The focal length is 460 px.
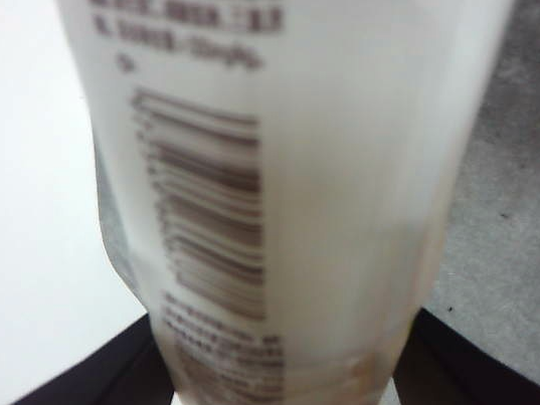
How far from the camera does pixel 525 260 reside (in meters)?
0.23

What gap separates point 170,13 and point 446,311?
25.4 cm

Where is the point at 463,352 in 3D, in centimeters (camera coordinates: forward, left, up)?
(8.6, -3.7, -2.8)

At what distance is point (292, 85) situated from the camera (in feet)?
0.23

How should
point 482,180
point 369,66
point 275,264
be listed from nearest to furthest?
point 275,264, point 369,66, point 482,180

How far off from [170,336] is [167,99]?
0.160 feet

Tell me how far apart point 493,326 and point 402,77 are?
21.2 centimetres

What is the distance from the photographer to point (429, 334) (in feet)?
0.30

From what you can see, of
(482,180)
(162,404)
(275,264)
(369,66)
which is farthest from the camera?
(482,180)

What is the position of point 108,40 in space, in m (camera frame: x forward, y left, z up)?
(0.080, 0.028, 0.028)

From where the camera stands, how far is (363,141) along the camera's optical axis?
3.13 inches

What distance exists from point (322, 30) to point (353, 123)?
0.02 metres

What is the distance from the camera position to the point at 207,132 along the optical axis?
2.53 inches

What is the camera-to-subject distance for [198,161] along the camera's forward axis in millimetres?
61

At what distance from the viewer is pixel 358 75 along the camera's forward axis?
0.08 metres

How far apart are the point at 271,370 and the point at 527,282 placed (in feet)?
0.71

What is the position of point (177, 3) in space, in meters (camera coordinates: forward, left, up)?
(0.074, 0.015, 0.032)

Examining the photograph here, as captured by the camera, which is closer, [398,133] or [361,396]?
[361,396]

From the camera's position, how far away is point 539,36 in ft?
0.64

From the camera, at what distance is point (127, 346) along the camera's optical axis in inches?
3.66

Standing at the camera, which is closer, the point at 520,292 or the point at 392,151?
the point at 392,151

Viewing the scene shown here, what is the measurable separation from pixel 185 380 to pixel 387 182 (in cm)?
5.9

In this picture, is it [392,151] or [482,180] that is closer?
[392,151]
